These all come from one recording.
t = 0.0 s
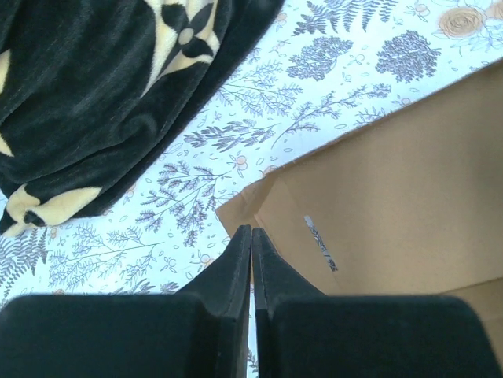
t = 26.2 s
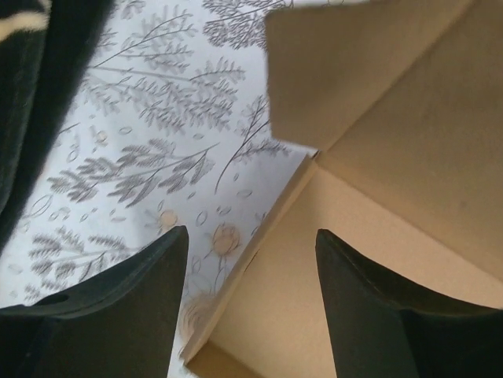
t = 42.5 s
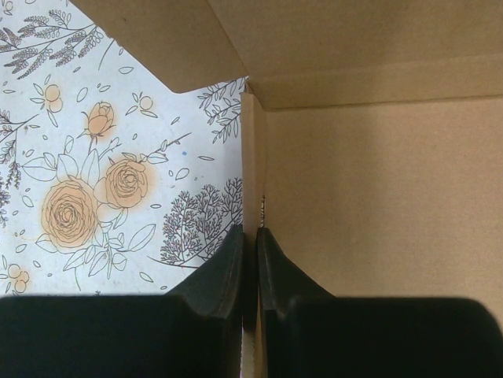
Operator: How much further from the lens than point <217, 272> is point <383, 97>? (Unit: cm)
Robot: 4.6
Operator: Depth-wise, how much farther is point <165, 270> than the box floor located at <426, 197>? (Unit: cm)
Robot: 3.5
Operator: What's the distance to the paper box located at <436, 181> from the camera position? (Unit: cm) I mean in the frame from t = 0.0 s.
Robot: 21.1
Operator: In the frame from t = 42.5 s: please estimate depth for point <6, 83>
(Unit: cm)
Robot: 20.9
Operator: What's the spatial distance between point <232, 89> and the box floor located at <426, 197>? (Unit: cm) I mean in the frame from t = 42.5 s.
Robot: 10.2
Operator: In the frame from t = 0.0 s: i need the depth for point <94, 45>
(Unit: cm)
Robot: 32.9
